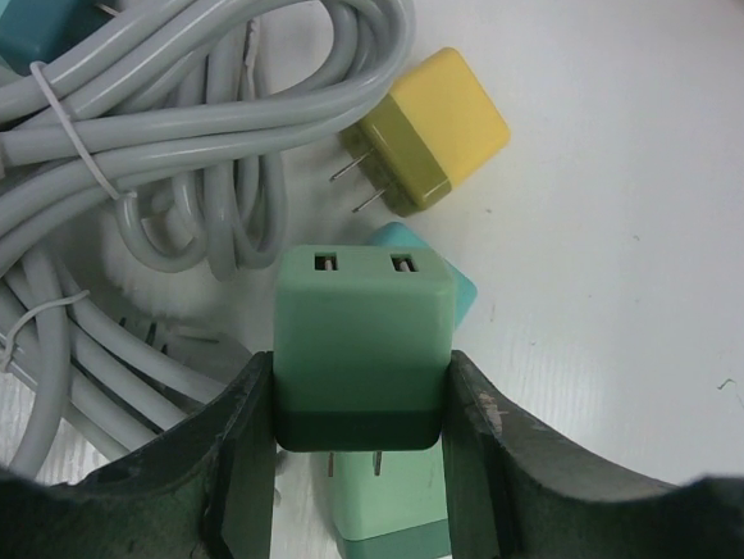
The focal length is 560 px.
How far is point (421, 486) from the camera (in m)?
0.178
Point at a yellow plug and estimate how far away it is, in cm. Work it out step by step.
Location: (432, 132)
Endpoints: (367, 176), (484, 92)
Size in pixels = sqrt((484 - 367)^2 + (176 - 92)^2) = 144 px
True size: about 4.9 cm
Depth = focal length * true size / size in pixels = 560 * 4.9 / 144 = 19.1 cm
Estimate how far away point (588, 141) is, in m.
0.229
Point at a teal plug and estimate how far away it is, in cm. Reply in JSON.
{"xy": [21, 23], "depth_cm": 14.8}
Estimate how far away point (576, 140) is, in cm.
22.8
